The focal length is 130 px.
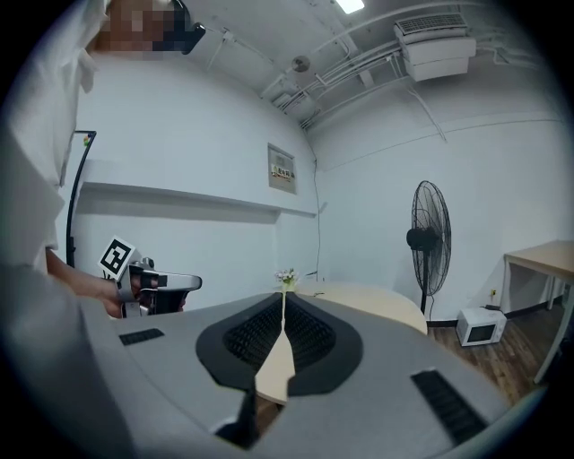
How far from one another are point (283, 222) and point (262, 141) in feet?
3.134

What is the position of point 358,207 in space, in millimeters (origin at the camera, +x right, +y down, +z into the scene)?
(911, -255, 1628)

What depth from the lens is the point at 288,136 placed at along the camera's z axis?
5.644 feet

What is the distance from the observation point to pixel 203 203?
100.4 cm

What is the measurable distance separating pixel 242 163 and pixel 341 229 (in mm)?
1456

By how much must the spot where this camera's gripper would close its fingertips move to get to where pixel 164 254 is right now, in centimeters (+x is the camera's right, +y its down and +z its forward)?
(-86.6, 13.8, 65.0)

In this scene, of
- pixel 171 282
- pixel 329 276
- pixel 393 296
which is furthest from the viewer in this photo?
pixel 329 276

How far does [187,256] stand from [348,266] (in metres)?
1.803

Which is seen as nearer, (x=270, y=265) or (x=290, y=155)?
(x=270, y=265)

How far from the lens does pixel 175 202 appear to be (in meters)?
0.846

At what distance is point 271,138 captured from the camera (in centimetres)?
146.6

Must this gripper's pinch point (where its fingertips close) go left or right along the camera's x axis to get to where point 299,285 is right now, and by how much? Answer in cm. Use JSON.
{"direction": "right", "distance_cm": 10.2}

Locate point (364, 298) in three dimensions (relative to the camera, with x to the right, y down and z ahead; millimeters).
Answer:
(462, 432, 697)

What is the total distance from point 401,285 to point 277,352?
1.621 meters

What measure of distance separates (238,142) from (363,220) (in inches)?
65.65

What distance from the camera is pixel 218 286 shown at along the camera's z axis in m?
1.003

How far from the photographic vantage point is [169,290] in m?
0.183

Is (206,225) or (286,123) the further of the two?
(286,123)

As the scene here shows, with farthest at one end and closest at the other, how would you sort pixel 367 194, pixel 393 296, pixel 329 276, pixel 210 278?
pixel 329 276, pixel 367 194, pixel 210 278, pixel 393 296

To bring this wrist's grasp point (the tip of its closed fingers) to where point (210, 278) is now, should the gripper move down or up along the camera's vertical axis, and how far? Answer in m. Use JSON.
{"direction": "down", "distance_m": 0.359}

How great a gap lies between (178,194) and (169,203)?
9.9 centimetres

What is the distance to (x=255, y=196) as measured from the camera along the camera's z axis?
1.206 m

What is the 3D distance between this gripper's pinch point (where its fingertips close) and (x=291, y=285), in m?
0.900

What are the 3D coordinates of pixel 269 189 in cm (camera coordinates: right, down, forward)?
(-18.6, -38.4, 134.5)

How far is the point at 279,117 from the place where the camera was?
1639 mm

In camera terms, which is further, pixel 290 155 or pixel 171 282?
pixel 290 155

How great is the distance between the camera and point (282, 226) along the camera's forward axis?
1.482 m
